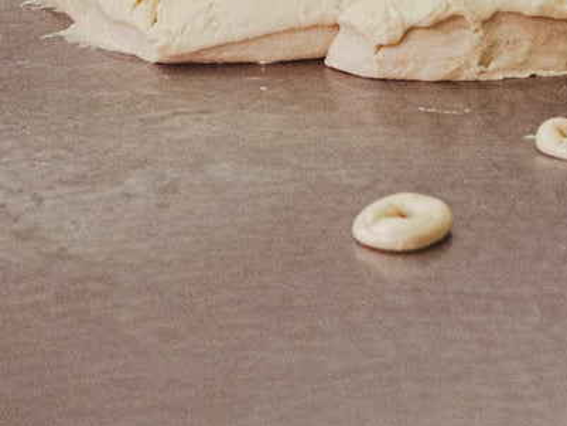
A ruler laid along the small dough ring at pixel (402, 222) would read about 0.05 m.
Along the camera's viewing axis, the small dough ring at pixel (402, 222) is 1.23 m out.
